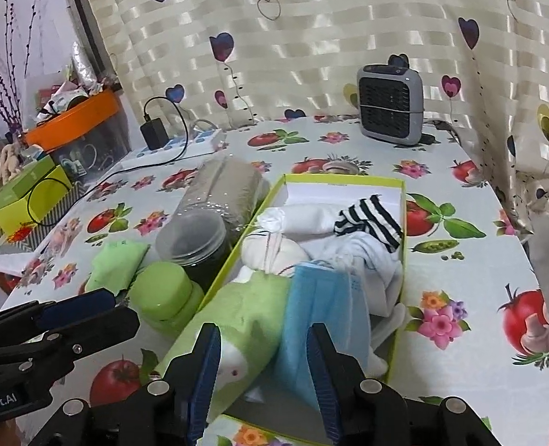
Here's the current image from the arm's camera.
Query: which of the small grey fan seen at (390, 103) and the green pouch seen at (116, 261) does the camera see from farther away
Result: The small grey fan.
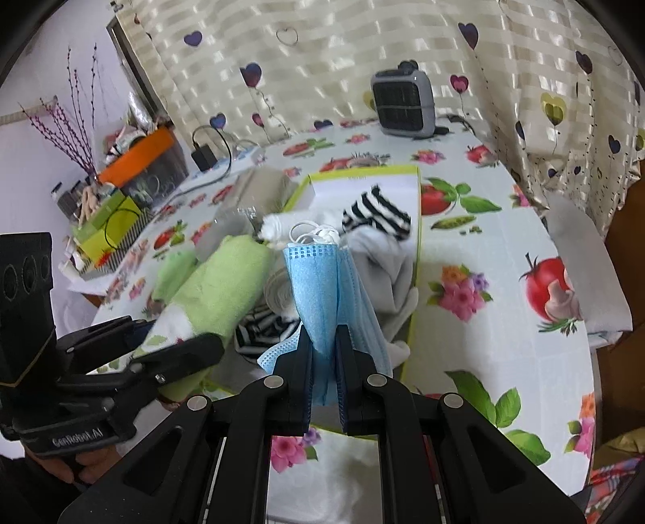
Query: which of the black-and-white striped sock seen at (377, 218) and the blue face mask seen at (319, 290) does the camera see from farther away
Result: The black-and-white striped sock.
